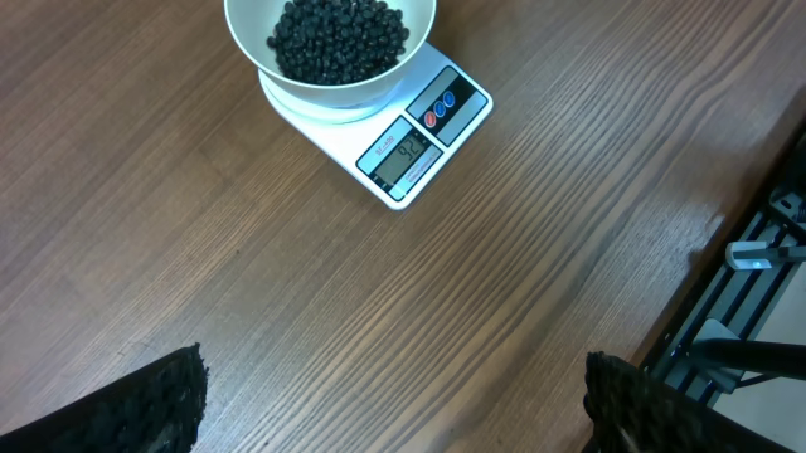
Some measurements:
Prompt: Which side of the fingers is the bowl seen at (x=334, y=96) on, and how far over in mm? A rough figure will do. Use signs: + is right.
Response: -54

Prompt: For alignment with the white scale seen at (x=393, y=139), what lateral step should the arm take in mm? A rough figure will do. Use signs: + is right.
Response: -10

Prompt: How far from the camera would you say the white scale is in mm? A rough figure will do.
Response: 384

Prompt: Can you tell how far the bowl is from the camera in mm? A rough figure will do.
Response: 318

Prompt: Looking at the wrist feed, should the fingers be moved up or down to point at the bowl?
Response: up

